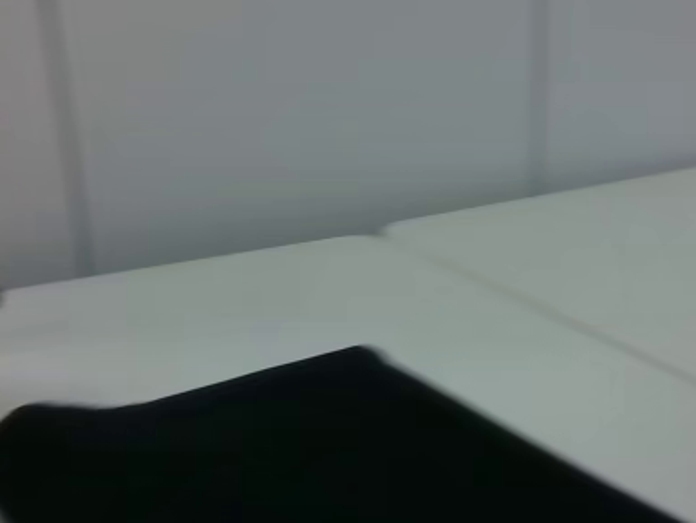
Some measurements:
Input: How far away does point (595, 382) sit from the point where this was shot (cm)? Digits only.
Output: 55.9
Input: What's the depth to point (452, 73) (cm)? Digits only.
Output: 88.1
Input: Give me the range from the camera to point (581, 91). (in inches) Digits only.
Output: 36.8
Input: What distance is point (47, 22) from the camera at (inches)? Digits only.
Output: 29.5
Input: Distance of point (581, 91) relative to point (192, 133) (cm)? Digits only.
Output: 34.1
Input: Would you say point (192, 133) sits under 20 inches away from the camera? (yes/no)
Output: No.
